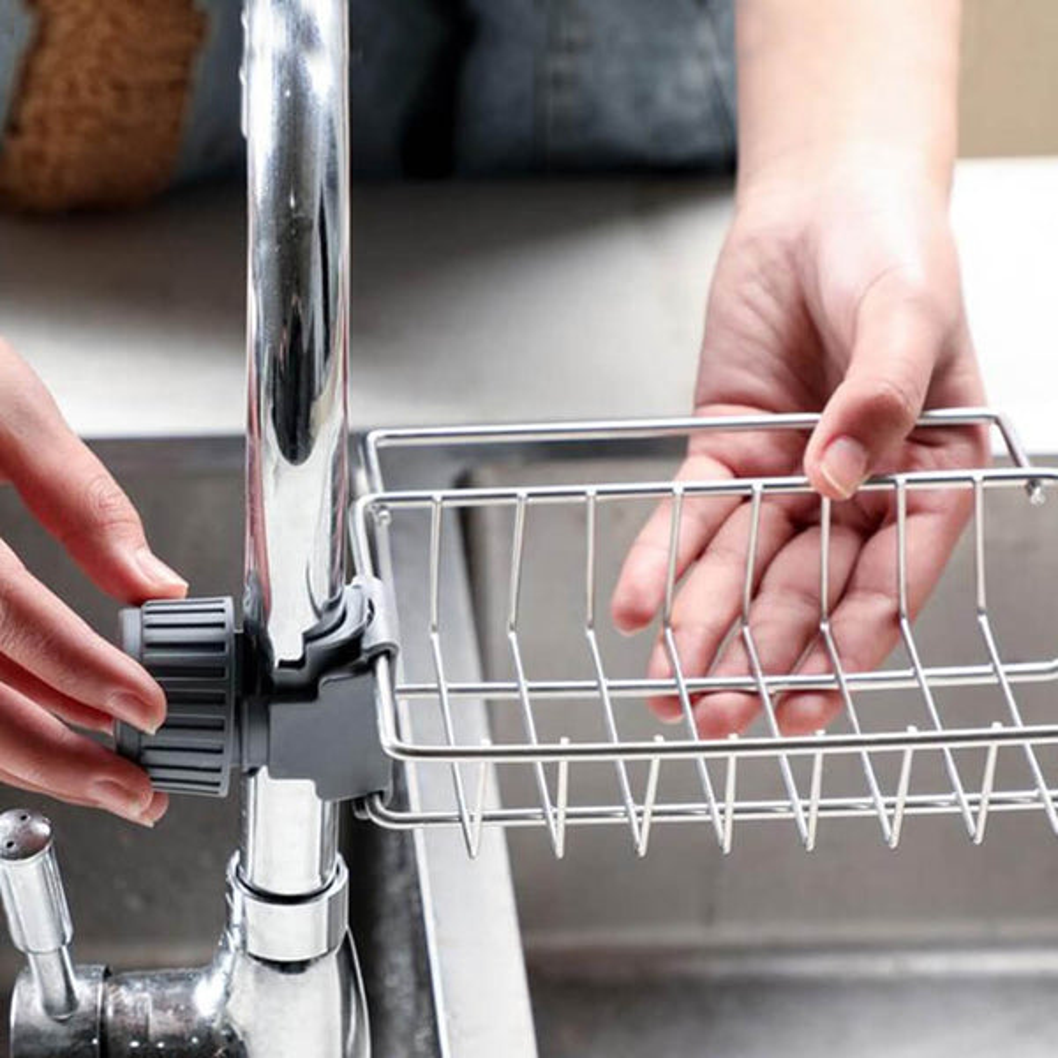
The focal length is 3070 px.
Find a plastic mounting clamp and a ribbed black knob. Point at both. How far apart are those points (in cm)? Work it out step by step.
Plastic mounting clamp: at (261, 697), depth ≈ 77.7 cm
Ribbed black knob: at (189, 692), depth ≈ 76.9 cm
Gap across the image ≈ 1.8 cm
Depth gap = 77.7 − 76.9 = 0.8 cm
Straight-line distance = √(gap across the image² + depth gap²) = √(1.8² + 0.8²) = 2.0 cm
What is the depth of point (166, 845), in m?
1.100
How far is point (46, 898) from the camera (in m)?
0.831
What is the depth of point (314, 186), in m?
0.741
